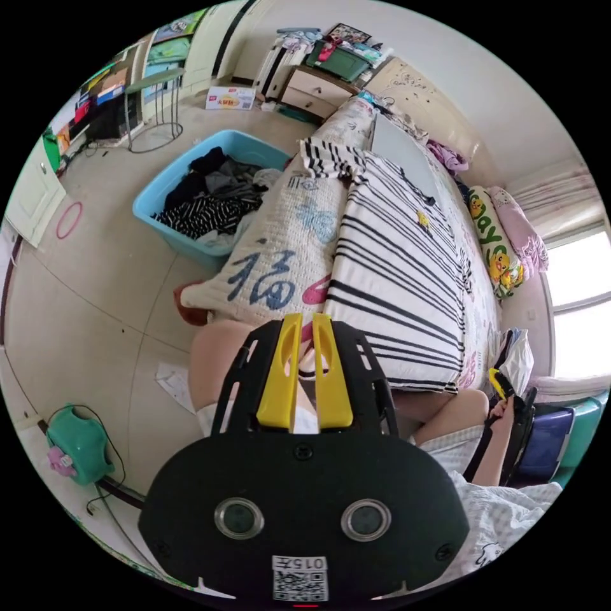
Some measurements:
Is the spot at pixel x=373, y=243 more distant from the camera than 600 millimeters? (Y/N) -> N
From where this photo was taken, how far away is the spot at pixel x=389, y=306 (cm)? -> roughly 32.0 centimeters
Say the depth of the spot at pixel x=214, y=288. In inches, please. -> roughly 9.5 inches
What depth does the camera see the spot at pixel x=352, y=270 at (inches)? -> roughly 11.4 inches
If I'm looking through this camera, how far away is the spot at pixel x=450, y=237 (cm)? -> roughly 56.9 centimeters
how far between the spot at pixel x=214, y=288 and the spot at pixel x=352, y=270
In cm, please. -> roughly 22.2 centimeters
